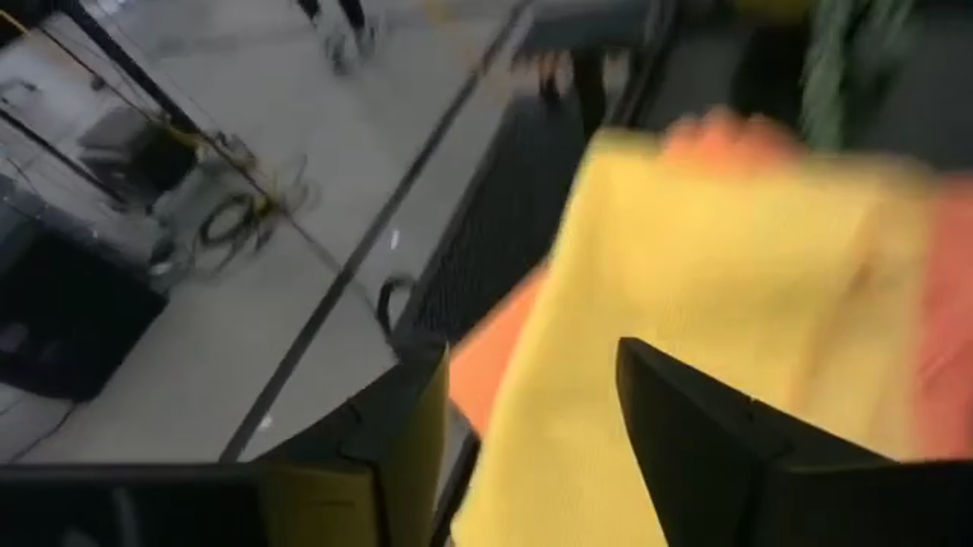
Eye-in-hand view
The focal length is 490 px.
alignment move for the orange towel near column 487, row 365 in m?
0.012 m left, 0.059 m down
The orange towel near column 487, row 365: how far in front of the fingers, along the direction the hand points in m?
0.102 m
